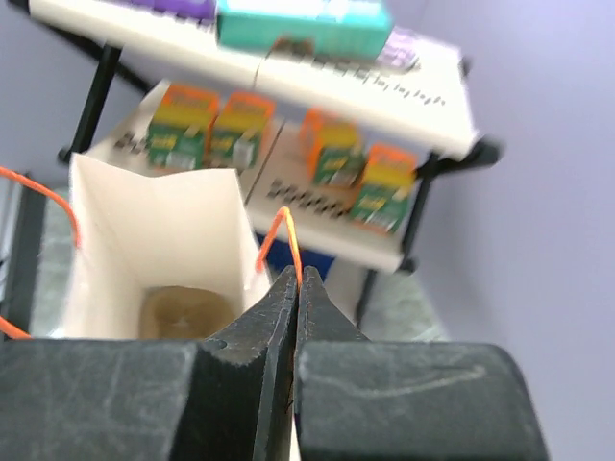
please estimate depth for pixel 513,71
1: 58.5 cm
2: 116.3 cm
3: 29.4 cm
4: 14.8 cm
1
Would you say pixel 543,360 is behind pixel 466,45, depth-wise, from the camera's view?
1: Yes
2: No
2
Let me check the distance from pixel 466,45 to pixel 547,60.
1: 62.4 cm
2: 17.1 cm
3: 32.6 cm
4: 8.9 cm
2
